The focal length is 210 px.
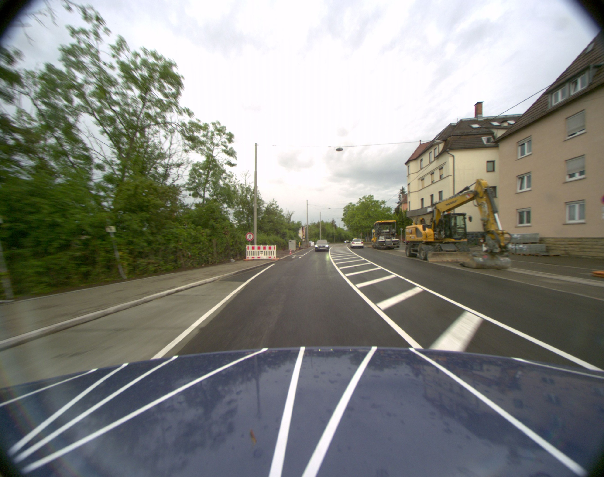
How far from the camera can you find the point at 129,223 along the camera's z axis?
764 centimetres

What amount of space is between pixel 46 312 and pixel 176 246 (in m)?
5.14

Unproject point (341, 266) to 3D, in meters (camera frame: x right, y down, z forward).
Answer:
(2.36, 1.61, 13.26)

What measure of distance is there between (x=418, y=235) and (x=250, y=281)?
12.5 metres

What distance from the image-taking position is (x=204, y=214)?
538 inches

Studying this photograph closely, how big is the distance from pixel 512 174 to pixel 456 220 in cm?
969

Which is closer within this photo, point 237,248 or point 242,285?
point 242,285

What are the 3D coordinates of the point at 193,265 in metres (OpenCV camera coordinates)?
(-5.48, 1.25, 10.63)

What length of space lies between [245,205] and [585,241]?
2620 cm

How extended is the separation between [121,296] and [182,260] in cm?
394

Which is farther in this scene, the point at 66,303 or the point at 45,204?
the point at 45,204

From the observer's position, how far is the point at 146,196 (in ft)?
28.0

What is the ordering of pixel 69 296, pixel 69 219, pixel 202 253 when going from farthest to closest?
pixel 202 253
pixel 69 219
pixel 69 296

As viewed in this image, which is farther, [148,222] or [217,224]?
[217,224]

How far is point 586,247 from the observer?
1285cm

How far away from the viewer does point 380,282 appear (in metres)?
8.29

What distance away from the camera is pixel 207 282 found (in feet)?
26.2

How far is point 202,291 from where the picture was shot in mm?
7192

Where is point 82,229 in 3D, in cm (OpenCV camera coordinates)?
(-657, -35, 633)

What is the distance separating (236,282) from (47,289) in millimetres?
5843

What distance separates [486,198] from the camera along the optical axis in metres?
10.2

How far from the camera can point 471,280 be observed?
841 cm

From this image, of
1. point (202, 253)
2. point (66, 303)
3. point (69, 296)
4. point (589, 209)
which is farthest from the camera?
point (589, 209)
